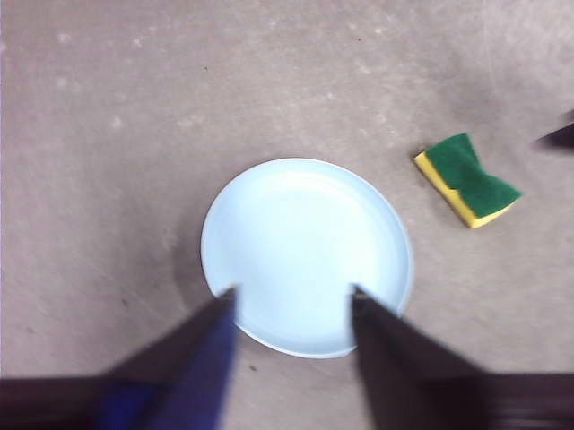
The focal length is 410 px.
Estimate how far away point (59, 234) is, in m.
0.37
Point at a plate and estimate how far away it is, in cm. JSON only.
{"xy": [298, 230], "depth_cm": 41.4}
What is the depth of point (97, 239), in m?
0.38
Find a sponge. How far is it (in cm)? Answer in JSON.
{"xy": [477, 194], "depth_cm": 44.7}
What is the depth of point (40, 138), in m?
0.42
